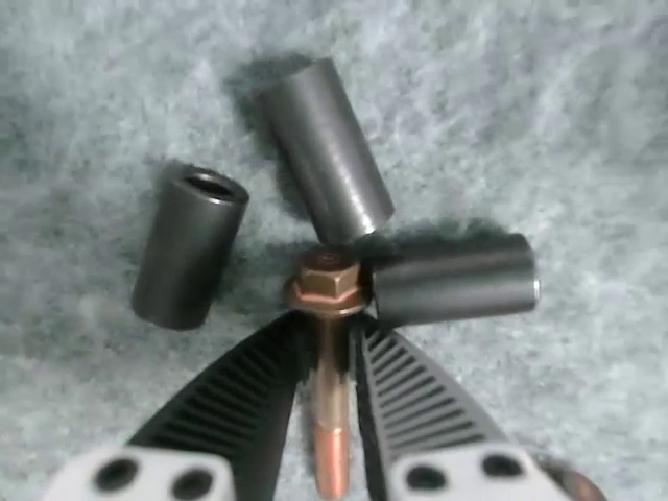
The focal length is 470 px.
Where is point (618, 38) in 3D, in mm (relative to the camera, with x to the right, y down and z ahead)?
(57, -43, 95)

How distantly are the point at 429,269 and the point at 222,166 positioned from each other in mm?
53

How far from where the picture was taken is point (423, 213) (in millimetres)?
111

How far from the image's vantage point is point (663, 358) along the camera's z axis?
0.12 metres

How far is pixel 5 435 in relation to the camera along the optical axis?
0.14 metres

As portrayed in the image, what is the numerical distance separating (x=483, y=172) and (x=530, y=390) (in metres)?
0.06

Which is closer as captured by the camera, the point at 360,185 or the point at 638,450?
the point at 360,185

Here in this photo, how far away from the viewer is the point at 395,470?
7.1cm

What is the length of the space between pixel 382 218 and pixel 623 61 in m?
0.06

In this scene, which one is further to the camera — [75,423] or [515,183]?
[75,423]

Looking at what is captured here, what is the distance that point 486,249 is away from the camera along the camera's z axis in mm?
107

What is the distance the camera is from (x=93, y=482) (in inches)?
2.75

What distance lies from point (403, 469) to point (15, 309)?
0.358 ft

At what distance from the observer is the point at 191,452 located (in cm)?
8.1

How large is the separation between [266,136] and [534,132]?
5.9 centimetres

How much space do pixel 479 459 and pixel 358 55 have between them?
0.08 m

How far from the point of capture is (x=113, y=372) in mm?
131

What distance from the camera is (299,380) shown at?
0.12m

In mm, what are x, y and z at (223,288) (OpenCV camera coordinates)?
(-28, 10, 121)

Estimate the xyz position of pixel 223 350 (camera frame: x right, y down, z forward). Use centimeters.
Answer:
(-3.0, 2.7, 12.8)
